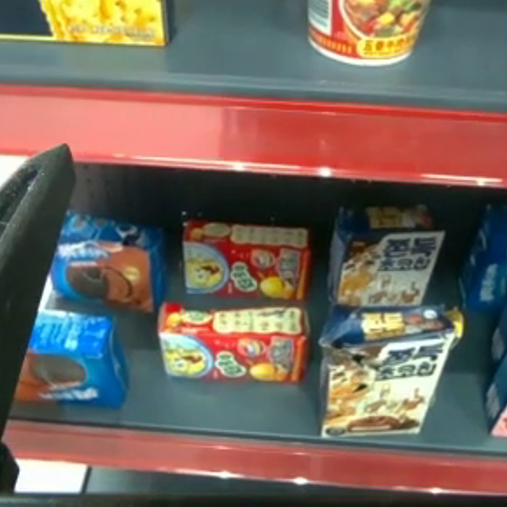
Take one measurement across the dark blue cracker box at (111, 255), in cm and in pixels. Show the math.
Physical size ≈ 10.1 cm
Edges: (104, 302), (117, 223)
Size in the image = √((117 − 104)² + (302 − 223)²) = 80 px
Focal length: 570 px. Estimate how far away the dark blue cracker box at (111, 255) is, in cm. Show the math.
Distance from the camera = focal length × physical size / size in the image = 570 × 10.1 / 80 = 72.0 cm
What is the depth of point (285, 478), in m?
0.63
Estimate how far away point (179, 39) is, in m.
0.36
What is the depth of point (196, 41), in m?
0.36
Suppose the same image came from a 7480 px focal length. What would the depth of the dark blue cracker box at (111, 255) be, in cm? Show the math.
Distance from the camera = focal length × physical size / size in the image = 7480 × 10.1 / 80 = 944.4 cm
